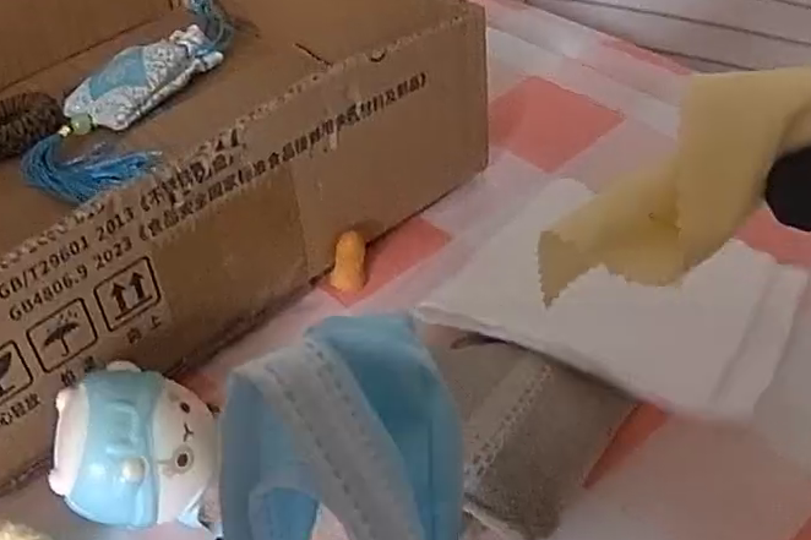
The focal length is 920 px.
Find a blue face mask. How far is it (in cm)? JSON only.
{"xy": [363, 430], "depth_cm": 12.1}
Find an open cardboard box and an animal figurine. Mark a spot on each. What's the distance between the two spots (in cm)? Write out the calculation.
Open cardboard box: at (167, 246), depth ≈ 27.4 cm
Animal figurine: at (130, 454), depth ≈ 24.0 cm
Difference in the image plane ≈ 5.9 cm
Depth difference = 27.4 - 24.0 = 3.4 cm
Distance = √(difference in the image plane² + depth difference²) = √(5.9² + 3.4²) = 6.8 cm
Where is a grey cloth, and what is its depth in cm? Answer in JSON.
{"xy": [522, 442], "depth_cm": 24.8}
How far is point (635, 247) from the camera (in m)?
0.189
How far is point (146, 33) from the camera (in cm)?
48.2
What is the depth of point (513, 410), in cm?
25.5
